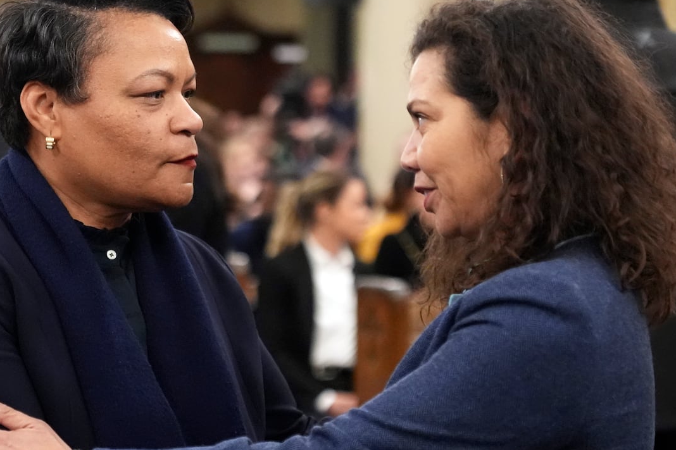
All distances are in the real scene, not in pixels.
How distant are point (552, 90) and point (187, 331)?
0.83 metres

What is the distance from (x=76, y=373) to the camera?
411cm

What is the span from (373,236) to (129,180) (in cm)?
1165

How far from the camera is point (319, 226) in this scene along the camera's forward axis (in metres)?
13.2

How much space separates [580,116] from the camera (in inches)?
154

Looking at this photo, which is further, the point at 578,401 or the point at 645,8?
the point at 645,8

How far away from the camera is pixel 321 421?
4.91 m

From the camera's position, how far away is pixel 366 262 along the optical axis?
1433 cm

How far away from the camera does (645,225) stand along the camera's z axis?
155 inches

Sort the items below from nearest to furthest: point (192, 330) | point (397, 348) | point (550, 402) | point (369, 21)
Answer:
1. point (550, 402)
2. point (192, 330)
3. point (397, 348)
4. point (369, 21)

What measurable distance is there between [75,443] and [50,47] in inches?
25.8

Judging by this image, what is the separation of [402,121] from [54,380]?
2186 centimetres

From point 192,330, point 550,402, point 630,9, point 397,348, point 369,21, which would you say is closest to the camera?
point 550,402

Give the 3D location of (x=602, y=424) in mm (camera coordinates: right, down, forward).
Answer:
(367, 276, 3738)

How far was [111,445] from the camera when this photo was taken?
13.4 feet

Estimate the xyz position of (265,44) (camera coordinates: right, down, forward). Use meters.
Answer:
(-1.30, -3.23, 48.29)

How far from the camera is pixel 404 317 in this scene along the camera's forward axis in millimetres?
10582

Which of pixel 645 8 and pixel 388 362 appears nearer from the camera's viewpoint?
pixel 645 8

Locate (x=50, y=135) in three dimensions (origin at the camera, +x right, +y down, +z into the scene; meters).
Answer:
(-0.46, -0.14, 4.34)

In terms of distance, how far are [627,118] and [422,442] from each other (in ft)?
2.06

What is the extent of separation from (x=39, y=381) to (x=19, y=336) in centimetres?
8

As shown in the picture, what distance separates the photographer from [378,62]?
86.3 ft

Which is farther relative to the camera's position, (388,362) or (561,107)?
(388,362)
